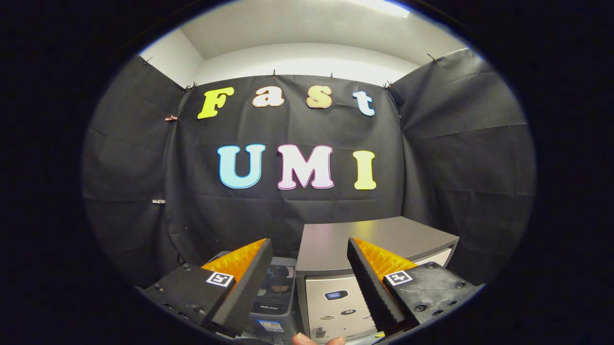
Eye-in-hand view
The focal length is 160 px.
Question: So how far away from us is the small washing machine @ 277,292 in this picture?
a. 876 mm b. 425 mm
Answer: b

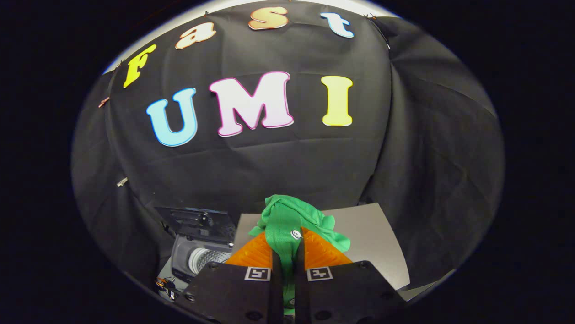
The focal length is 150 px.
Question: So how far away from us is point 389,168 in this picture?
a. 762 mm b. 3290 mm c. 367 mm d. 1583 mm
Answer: a

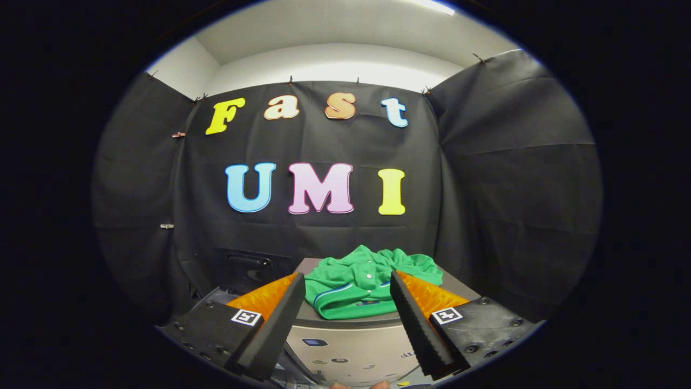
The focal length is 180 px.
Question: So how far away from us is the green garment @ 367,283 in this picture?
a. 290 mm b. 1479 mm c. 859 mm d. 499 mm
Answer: a

